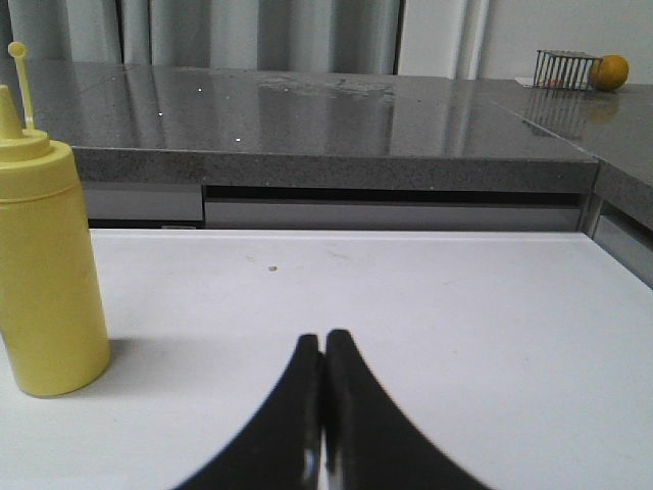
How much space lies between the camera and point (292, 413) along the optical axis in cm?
7.9

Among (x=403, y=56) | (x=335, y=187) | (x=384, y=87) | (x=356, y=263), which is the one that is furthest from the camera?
(x=403, y=56)

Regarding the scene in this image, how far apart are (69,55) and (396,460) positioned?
48.71 inches

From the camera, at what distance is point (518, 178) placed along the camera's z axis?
575 millimetres

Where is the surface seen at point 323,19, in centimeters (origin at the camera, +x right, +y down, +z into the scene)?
(0.1, -45.5, 107.9)

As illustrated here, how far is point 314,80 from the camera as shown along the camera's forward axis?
3.295 ft

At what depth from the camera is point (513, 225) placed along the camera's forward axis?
0.618 metres

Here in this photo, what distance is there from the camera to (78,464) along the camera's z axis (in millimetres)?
295

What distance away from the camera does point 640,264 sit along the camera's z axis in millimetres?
529

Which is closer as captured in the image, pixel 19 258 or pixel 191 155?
pixel 19 258

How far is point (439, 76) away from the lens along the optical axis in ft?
3.662

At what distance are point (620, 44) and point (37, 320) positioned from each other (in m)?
1.255

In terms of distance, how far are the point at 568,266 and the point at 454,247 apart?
0.391 ft

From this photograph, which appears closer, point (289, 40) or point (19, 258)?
point (19, 258)

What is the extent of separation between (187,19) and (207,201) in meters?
0.671

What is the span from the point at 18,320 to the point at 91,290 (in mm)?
43

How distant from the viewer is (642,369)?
39.4cm

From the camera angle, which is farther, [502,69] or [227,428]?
[502,69]

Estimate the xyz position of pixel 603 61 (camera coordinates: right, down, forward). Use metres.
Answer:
(0.551, -0.337, 0.997)

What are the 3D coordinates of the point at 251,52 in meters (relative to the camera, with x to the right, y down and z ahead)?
(-0.155, -0.390, 1.092)

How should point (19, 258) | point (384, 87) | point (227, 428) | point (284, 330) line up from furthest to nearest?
point (384, 87) → point (284, 330) → point (227, 428) → point (19, 258)

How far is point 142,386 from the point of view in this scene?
13.98 inches

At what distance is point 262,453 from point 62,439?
30.2 centimetres
